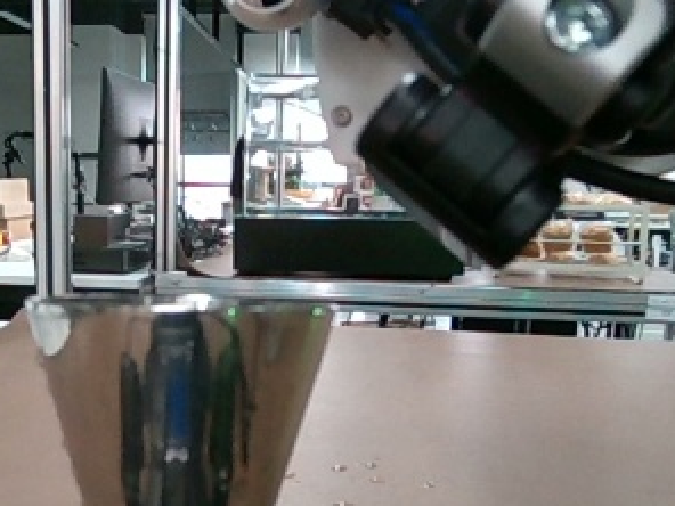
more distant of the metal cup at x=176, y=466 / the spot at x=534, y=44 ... The spot at x=534, y=44.
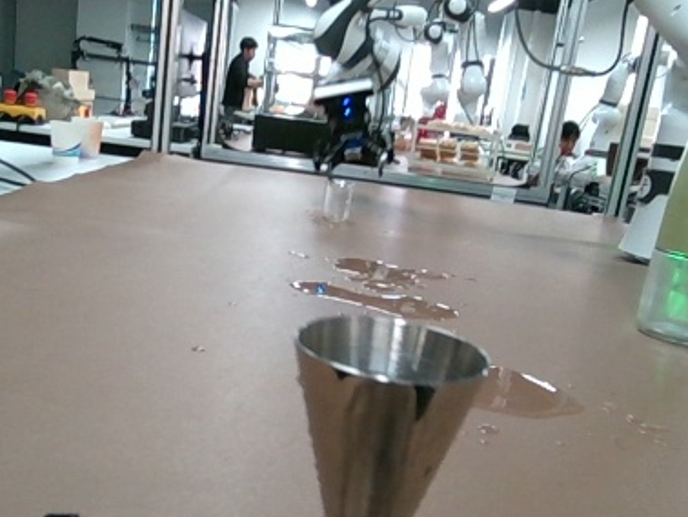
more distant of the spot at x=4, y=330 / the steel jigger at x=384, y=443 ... The spot at x=4, y=330.
